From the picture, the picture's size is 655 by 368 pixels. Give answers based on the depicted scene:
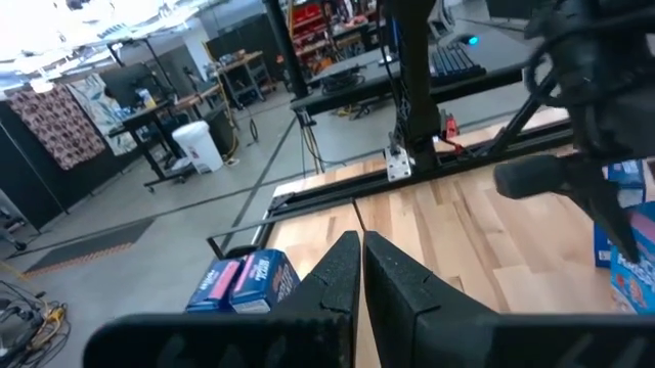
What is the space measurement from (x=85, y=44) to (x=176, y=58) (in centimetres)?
122.7

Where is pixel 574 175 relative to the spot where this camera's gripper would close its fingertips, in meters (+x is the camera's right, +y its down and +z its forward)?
(0.173, -0.028, 0.136)

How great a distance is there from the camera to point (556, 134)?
653 millimetres

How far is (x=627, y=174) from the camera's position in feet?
1.129

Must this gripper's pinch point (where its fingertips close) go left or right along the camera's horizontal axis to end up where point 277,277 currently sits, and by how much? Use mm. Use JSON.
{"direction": "left", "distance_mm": 65}

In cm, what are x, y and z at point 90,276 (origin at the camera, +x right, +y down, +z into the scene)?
(-214.7, 80.0, 293.6)

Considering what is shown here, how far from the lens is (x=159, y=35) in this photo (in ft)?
16.634

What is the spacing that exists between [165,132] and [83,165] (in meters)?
1.961

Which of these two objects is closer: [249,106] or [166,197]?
[166,197]

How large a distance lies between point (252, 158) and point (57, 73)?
3.321 metres

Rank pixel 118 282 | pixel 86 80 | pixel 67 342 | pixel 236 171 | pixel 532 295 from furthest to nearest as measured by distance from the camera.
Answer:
1. pixel 86 80
2. pixel 236 171
3. pixel 118 282
4. pixel 67 342
5. pixel 532 295

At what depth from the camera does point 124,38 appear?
493.4cm

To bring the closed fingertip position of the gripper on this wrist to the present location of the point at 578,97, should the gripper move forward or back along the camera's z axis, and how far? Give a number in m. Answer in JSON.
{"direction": "forward", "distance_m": 0.139}

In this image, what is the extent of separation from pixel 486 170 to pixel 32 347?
3085mm

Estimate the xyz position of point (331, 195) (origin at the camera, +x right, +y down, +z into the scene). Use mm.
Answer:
(1, 20, 767)

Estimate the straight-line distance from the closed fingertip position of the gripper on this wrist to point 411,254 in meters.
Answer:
0.451

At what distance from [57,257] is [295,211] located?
4.096 metres

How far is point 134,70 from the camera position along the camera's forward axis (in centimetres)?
391.3

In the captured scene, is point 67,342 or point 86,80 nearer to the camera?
point 67,342

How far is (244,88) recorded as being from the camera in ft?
20.108

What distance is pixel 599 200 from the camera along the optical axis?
247mm

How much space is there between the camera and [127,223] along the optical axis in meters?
3.750

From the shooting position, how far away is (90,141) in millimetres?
5333

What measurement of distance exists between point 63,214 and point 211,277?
19.636ft

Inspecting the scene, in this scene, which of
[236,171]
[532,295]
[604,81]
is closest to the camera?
[604,81]

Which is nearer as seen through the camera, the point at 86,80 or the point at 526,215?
the point at 526,215

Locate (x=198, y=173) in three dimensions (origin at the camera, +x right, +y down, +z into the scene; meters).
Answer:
(-1.787, -0.189, 4.466)
